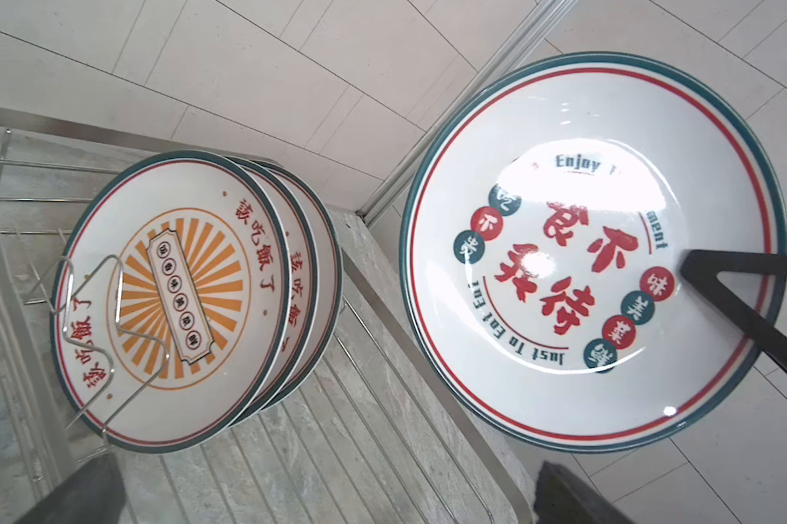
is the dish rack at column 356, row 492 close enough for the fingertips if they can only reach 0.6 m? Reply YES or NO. YES
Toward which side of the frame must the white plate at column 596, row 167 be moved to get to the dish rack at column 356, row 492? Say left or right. Left
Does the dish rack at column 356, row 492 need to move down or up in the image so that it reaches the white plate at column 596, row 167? Up
